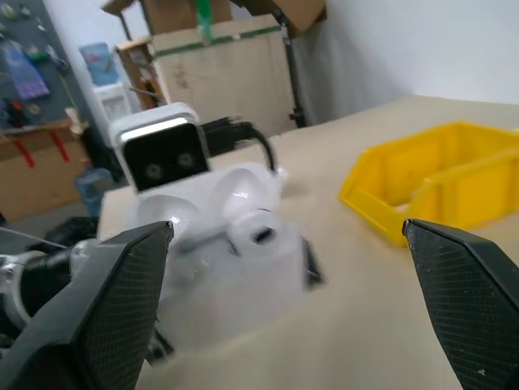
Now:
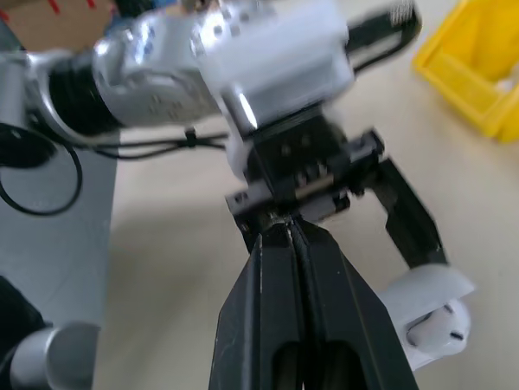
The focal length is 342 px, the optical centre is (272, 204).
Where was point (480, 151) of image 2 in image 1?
[396, 257]
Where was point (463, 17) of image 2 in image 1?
[366, 163]
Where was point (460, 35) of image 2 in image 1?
[368, 175]
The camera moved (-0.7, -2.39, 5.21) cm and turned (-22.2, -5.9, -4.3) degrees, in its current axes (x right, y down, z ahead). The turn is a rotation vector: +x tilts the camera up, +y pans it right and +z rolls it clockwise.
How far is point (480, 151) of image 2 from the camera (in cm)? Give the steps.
In image 1: (396, 257)
Lens distortion: small
Corrected for the turn = (396, 257) rotated by (22.2, 5.9, 4.3) degrees = (440, 133)
Shift in x = 440 - 480 = -40 px
Pixels from centre = 440 - 272 = 168 px
Depth = (focal length * move right - pixels from centre * move ahead) / shift = (342 * (-0.7) - 168 * 5.21) / (-40) = (-239.4 - 875.28) / (-40) = -1114.68 / (-40) = 27.9 cm
